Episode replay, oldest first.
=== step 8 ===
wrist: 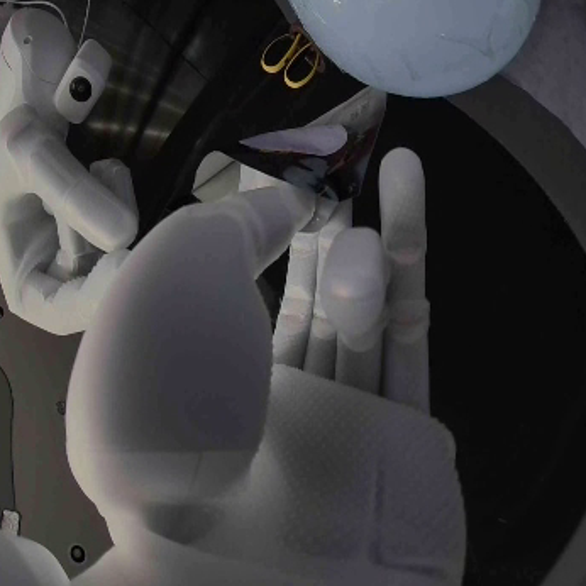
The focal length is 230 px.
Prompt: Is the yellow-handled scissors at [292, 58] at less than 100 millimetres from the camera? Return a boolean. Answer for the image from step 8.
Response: false

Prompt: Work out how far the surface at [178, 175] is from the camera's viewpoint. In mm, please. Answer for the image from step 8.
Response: 1084

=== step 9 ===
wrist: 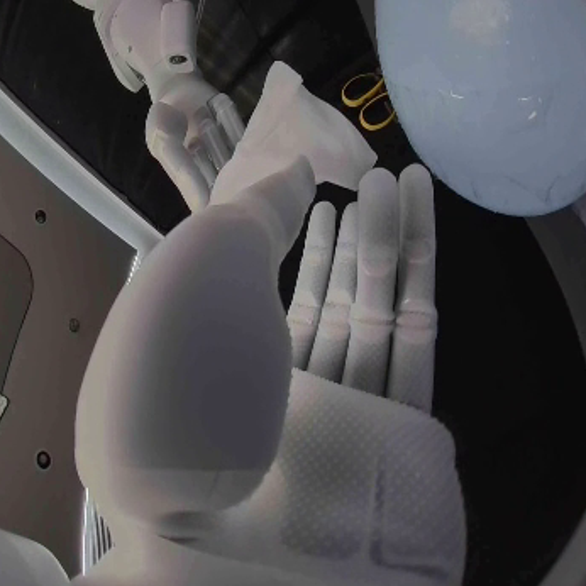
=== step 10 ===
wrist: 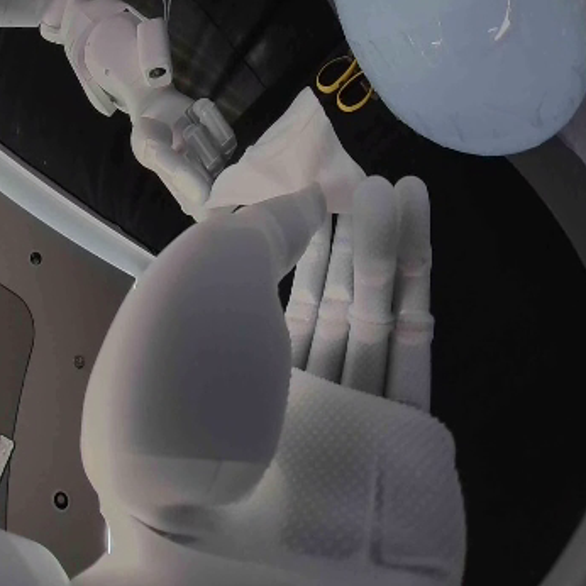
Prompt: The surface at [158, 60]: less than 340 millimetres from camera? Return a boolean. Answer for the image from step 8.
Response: false

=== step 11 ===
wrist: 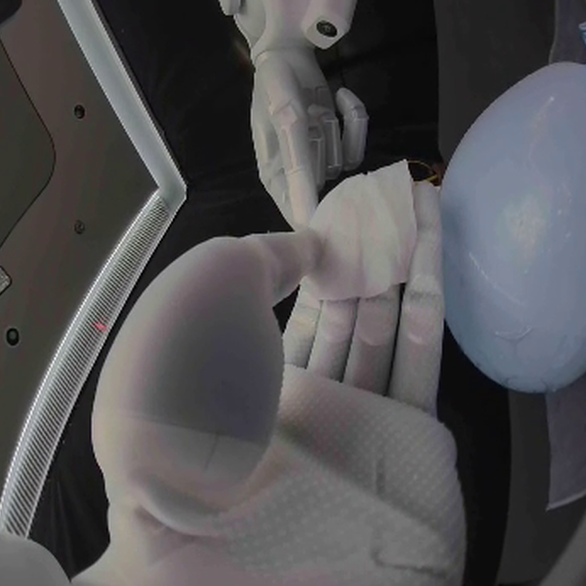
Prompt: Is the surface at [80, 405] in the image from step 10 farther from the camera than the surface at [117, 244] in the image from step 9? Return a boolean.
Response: false

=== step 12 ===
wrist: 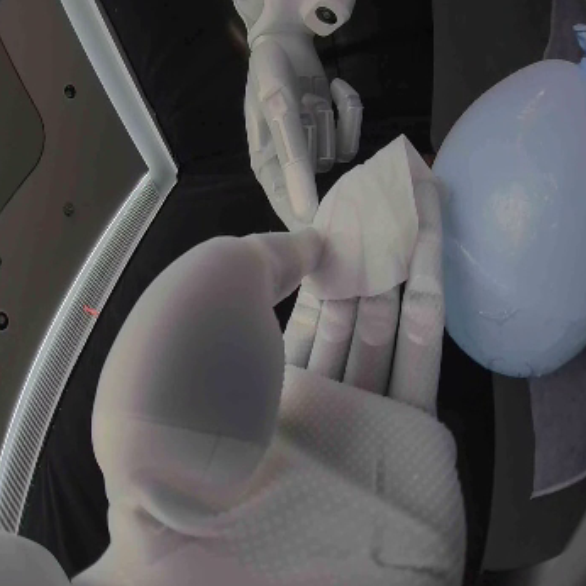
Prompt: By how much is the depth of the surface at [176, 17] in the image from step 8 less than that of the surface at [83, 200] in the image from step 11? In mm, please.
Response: 263

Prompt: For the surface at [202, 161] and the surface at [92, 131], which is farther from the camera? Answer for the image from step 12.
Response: surface at [202, 161]

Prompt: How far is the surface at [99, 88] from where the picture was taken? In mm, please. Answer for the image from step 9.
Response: 692

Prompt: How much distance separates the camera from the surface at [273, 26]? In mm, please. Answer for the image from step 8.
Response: 797

